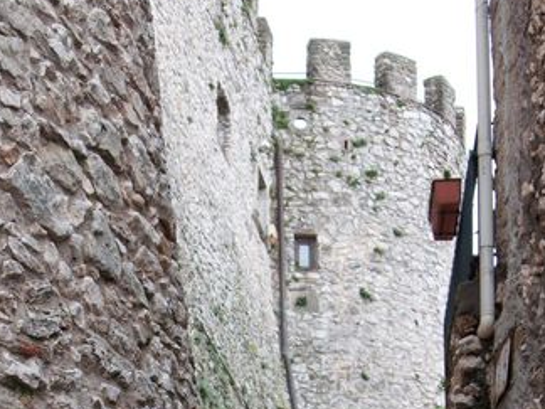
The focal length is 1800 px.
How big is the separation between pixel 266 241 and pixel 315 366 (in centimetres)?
176

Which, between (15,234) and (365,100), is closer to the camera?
(15,234)

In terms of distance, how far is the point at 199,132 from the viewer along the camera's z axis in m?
15.3

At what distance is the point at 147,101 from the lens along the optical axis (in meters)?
6.48

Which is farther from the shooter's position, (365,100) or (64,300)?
(365,100)

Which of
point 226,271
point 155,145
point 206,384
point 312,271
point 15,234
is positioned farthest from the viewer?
point 312,271

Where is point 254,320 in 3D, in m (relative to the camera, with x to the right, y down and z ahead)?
(-0.17, 1.12, 17.44)

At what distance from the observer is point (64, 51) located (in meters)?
5.84

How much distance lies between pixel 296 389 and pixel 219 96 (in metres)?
4.77

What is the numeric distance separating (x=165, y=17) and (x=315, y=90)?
319 inches

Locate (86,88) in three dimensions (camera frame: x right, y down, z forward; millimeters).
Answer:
(-614, -383, 5919)

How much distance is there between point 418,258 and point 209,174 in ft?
22.1

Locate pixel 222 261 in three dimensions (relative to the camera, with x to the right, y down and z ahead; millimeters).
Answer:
(-430, 495, 15591)

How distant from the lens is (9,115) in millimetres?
5452

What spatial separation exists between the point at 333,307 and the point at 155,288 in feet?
49.2

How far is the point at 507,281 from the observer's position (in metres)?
6.68

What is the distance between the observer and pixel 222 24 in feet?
56.2

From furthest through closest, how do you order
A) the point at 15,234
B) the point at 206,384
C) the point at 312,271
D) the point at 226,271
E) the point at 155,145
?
1. the point at 312,271
2. the point at 226,271
3. the point at 206,384
4. the point at 155,145
5. the point at 15,234

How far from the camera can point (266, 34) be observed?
68.8 ft

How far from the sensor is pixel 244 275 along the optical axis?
16999 mm

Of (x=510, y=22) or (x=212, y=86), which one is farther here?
(x=212, y=86)

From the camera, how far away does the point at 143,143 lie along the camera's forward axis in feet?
20.6

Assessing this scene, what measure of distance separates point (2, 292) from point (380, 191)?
664 inches
